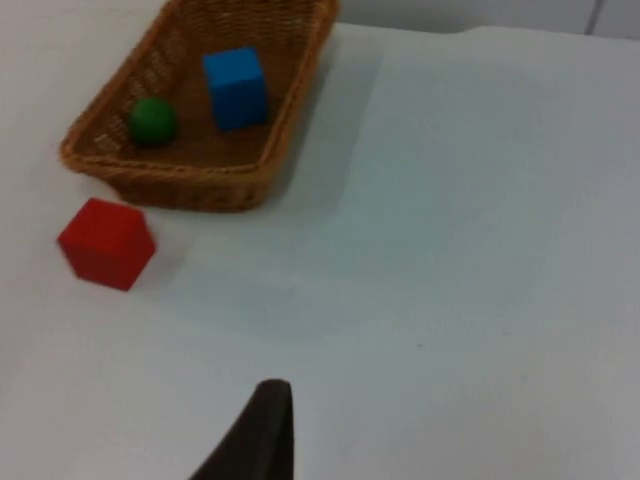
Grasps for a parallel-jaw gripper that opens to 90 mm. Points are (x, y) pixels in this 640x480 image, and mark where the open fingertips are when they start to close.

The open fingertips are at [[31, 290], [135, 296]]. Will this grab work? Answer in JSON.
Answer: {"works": false, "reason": "misses"}

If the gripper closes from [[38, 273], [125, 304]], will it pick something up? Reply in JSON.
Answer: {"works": false, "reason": "slips"}

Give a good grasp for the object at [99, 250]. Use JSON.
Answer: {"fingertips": [[58, 256], [164, 242]]}

